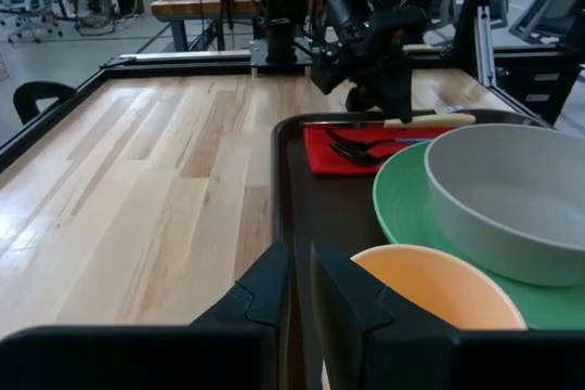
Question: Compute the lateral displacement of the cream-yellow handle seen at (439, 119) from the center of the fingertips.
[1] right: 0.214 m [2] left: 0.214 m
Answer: 1

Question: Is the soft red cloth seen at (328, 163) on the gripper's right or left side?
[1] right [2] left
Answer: 1

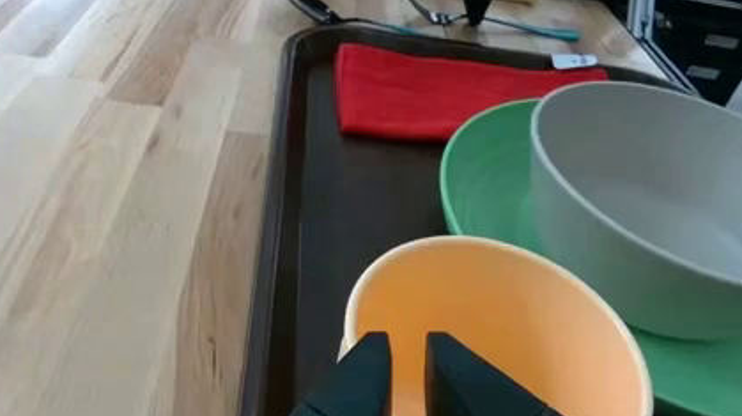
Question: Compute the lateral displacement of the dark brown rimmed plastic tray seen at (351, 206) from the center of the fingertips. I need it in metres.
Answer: Left: 0.017 m.

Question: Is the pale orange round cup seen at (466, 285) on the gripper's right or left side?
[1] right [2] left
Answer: 1

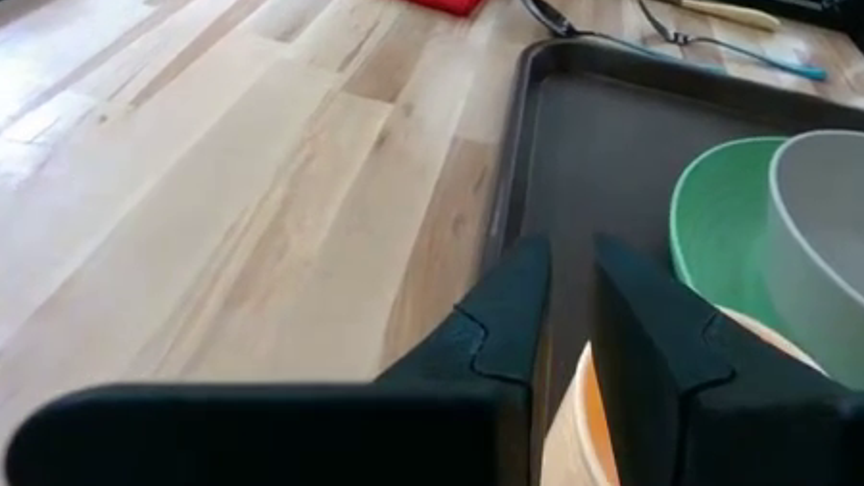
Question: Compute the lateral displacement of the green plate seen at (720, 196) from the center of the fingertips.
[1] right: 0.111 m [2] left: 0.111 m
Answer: 1

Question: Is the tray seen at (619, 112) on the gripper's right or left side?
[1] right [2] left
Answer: 1

